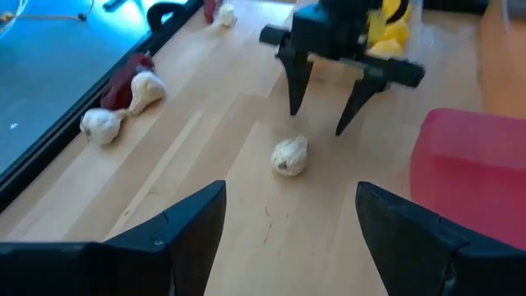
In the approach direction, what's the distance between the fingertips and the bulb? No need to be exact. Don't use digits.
seven inches
